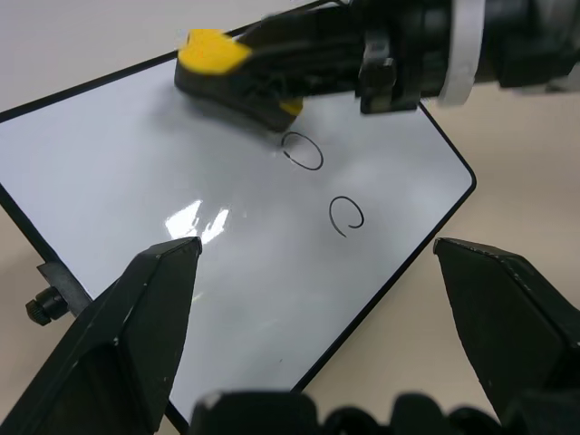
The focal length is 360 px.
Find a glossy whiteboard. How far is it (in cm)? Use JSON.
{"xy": [125, 167], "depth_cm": 18.3}
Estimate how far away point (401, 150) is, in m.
0.27
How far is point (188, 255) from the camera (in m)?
0.10
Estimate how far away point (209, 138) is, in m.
0.21
